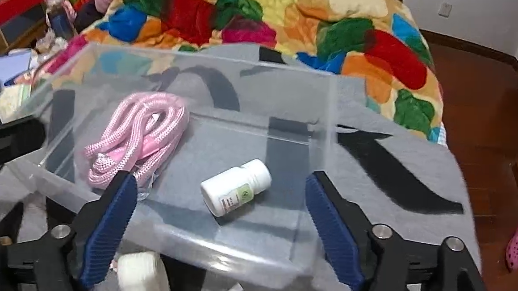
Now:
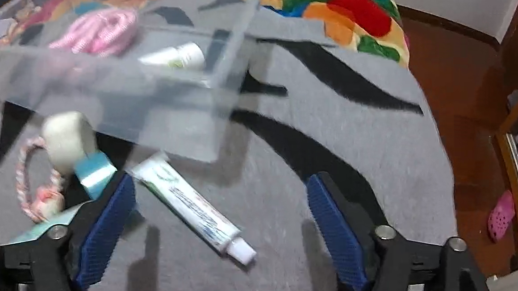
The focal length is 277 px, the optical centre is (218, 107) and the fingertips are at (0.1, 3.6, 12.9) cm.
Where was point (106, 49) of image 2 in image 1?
[158, 150]
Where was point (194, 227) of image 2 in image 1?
out of view
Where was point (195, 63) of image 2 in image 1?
[262, 184]
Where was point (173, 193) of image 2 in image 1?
out of view
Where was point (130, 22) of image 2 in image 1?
[180, 116]
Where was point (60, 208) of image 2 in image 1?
out of view
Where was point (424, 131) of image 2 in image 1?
[462, 231]
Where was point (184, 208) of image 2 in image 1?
out of view
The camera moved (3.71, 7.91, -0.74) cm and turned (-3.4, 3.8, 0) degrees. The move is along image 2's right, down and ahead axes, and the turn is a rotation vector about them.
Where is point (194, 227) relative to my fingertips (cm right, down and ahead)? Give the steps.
In image 1: out of view, so can't triangulate
Depth by eye: about 13.4 cm
Right of the camera: about -1.2 cm
Down from the camera: about 6.3 cm
From the fingertips = (right, down, depth) - fingertips = (-1.2, 6.3, 13.4) - (0.1, 3.6, 12.9) = (-1.3, 2.7, 0.5) cm
Between the fingers? no
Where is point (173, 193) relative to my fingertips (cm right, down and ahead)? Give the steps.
In image 1: out of view, so can't triangulate
Depth by eye: about 14.4 cm
Right of the camera: about -2.5 cm
Down from the camera: about 4.7 cm
From the fingertips = (right, down, depth) - fingertips = (-2.5, 4.7, 14.4) - (0.1, 3.6, 12.9) = (-2.6, 1.1, 1.5) cm
Between the fingers? maybe
